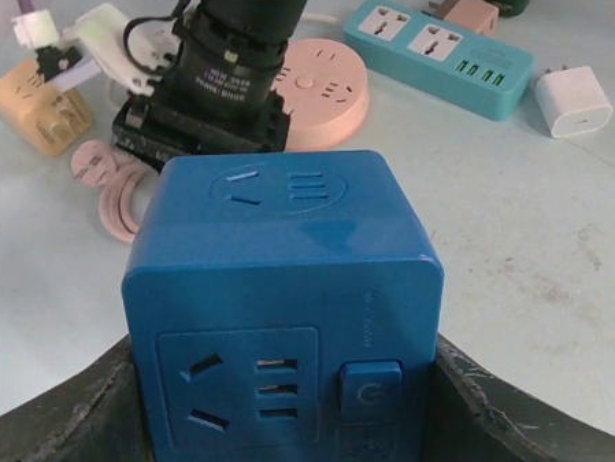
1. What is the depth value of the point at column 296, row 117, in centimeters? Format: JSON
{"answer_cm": 47.4}
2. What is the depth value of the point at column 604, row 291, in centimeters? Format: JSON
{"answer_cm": 38.9}
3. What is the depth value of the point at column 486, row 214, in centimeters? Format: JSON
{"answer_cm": 43.2}
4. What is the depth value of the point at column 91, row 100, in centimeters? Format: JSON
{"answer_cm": 55.7}
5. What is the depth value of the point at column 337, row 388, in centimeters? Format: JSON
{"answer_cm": 11.4}
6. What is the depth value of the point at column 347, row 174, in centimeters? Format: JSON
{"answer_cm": 13.7}
